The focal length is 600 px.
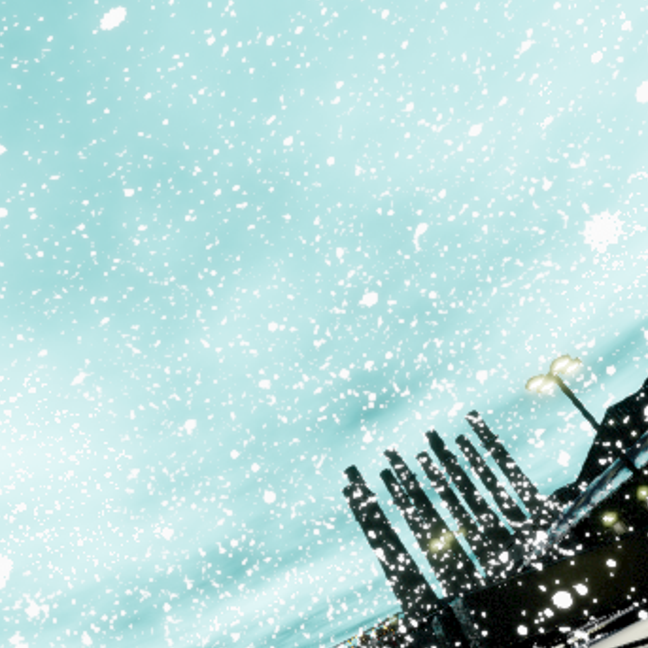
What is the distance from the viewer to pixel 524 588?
2920 centimetres

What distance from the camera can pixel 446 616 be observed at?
32780 millimetres

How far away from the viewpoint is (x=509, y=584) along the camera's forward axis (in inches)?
1153

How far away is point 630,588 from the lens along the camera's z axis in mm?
29434

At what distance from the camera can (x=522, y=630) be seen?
202 inches

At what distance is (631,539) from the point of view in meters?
30.9
